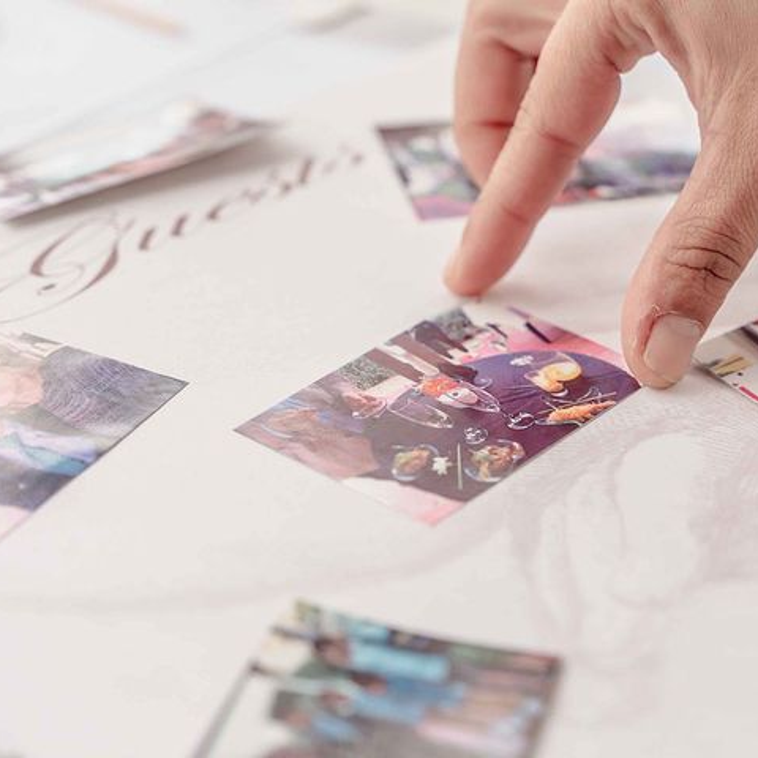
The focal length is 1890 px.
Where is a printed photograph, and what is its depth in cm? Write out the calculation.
Position in the image: (446, 406)
Edges: (250, 438), (622, 362)
Size in pixels = √((622 − 250)² + (438 − 362)²) = 380 px
True size ≈ 7.2 cm
Depth = focal length × true size / size in pixels = 1890 × 7.2 / 380 = 35.8 cm
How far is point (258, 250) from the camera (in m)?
0.411
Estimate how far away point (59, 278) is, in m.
0.400
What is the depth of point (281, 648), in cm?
30.6
